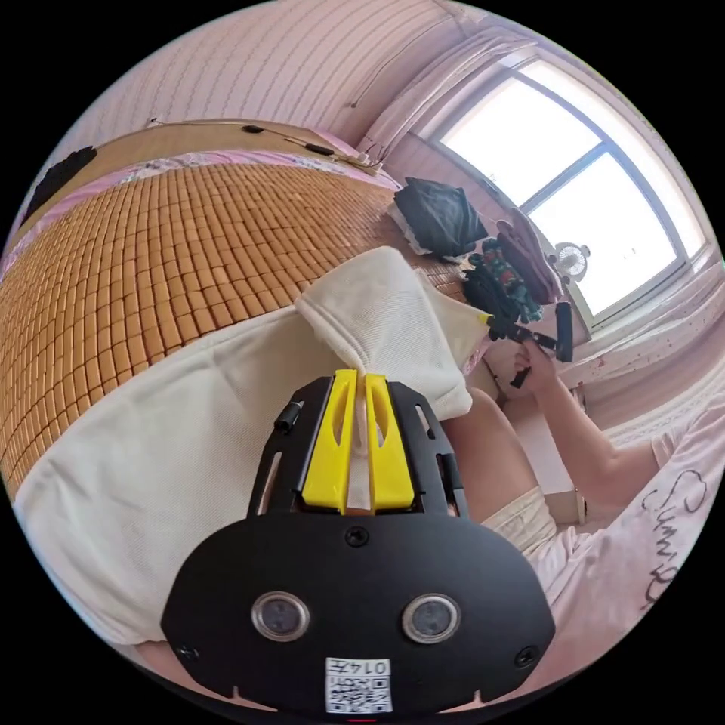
- true distance the surface at (x=521, y=425) to the surface at (x=245, y=466): 173.5 cm
- 3D distance between the surface at (x=451, y=230) and the surface at (x=380, y=472): 77.1 cm
- the surface at (x=451, y=230) camera depth: 58.6 cm
- the surface at (x=183, y=403) z-depth: 16.8 cm
- the surface at (x=521, y=425) range from camera: 130.8 cm
